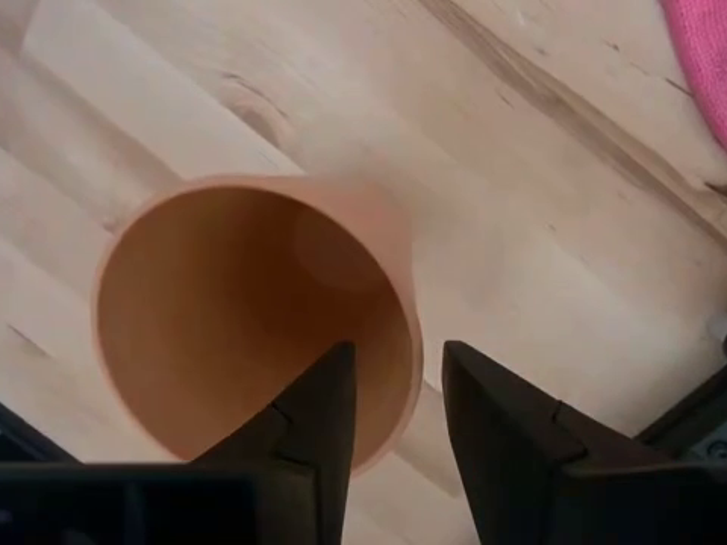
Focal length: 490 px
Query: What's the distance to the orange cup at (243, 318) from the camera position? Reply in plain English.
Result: The orange cup at (243, 318) sits 7.2 in from the camera.
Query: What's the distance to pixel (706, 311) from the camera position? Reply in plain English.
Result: Pixel (706, 311) sits 8.7 in from the camera.
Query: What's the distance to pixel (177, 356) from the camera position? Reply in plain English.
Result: Pixel (177, 356) sits 5.7 in from the camera.
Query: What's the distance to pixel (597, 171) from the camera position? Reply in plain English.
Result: Pixel (597, 171) sits 8.3 in from the camera.
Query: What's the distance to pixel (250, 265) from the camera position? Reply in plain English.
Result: Pixel (250, 265) sits 7.7 in from the camera.
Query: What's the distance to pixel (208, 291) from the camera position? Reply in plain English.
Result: Pixel (208, 291) sits 6.5 in from the camera.
